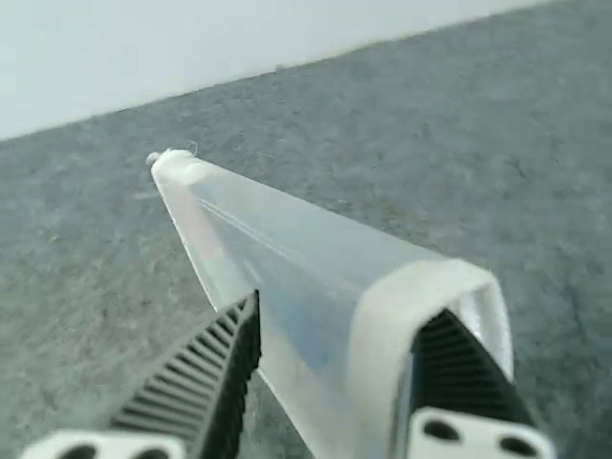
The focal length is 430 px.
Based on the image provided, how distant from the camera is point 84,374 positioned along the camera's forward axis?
0.266 m

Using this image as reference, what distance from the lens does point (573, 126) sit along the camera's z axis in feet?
1.156

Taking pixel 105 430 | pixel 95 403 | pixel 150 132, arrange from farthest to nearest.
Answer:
pixel 150 132 > pixel 95 403 > pixel 105 430

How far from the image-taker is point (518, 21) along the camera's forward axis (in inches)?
17.02

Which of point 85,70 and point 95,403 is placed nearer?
point 95,403

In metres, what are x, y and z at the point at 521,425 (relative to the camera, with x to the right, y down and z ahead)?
(0.037, 0.033, 0.075)

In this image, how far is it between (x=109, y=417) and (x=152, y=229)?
10.18 inches

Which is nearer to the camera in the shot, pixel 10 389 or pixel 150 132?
pixel 10 389

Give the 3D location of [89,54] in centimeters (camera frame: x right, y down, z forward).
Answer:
(-19.5, -16.1, 38.8)

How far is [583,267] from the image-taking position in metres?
0.289

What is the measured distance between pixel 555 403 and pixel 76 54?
452mm

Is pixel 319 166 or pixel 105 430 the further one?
pixel 319 166

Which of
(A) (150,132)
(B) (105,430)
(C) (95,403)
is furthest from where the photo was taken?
(A) (150,132)

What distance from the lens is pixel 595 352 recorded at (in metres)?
0.260

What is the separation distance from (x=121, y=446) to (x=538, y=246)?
11.70 inches

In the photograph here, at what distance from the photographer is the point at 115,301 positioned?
0.291 meters

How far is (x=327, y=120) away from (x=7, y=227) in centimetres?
26.8

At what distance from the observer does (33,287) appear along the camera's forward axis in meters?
0.301

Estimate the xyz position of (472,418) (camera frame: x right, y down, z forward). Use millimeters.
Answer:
(29, 32, 76)

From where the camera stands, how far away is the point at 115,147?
36.8 centimetres

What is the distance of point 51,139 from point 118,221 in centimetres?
12.2

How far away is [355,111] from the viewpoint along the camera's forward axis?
0.377 metres
